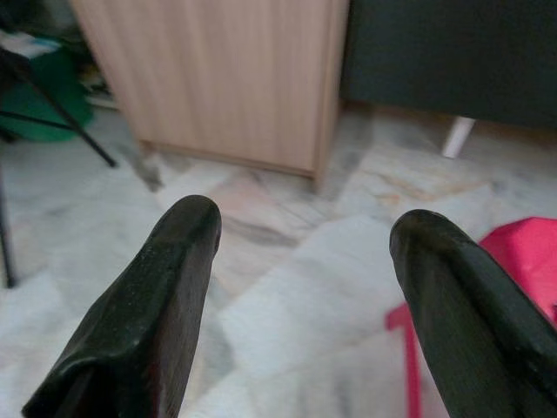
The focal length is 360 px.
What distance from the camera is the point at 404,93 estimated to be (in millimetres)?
874

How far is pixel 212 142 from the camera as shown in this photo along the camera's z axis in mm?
949

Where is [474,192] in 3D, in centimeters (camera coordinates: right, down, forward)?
(55.0, -4.6, 99.1)

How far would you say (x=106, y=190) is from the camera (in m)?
1.01

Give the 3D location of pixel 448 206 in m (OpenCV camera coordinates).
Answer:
(0.460, -0.004, 0.960)

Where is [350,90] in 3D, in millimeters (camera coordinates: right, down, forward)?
(179, -303, 901)

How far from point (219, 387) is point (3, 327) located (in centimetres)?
51.8

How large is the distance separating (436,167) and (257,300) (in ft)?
2.19

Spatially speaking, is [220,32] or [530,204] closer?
[220,32]

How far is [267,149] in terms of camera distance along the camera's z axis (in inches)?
36.08

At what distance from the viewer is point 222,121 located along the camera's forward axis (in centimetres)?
88.4

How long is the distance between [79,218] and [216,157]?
0.40 meters

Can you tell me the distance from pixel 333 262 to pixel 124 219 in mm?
563

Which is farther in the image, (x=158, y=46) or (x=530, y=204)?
(x=530, y=204)

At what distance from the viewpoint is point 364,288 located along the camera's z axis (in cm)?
82.8

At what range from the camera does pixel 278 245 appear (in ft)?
2.94

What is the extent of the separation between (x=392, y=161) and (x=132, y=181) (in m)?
0.78

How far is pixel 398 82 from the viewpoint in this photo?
2.810ft

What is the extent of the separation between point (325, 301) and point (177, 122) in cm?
59.1

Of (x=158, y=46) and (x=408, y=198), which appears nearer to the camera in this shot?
(x=158, y=46)

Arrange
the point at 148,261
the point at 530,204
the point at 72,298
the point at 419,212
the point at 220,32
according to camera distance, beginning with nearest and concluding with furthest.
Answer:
1. the point at 148,261
2. the point at 419,212
3. the point at 220,32
4. the point at 72,298
5. the point at 530,204

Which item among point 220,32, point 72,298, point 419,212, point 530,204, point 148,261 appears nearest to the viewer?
point 148,261

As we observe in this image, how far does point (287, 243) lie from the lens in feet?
2.95
